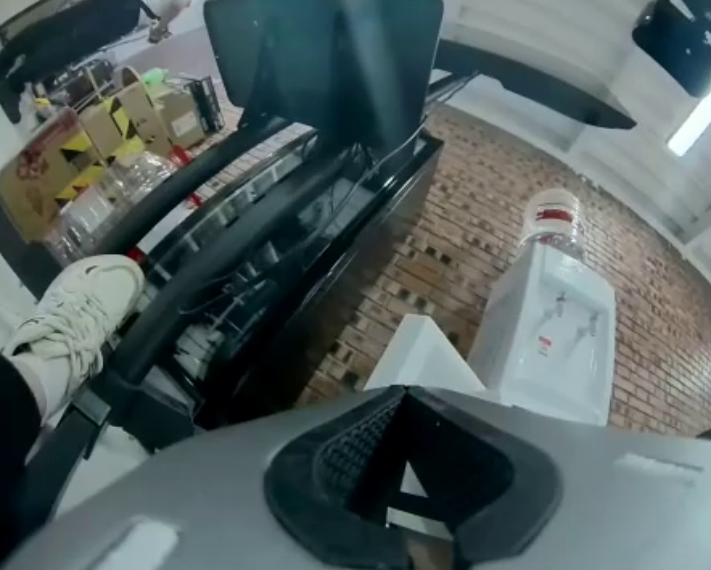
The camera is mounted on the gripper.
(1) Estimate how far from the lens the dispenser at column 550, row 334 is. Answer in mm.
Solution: 445 millimetres
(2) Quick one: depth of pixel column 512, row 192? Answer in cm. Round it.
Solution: 115 centimetres
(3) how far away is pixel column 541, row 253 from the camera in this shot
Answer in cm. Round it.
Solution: 51 centimetres
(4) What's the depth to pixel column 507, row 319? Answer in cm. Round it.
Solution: 50 centimetres
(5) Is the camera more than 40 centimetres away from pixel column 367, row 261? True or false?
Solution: true
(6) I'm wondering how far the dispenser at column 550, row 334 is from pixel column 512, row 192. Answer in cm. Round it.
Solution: 106 centimetres
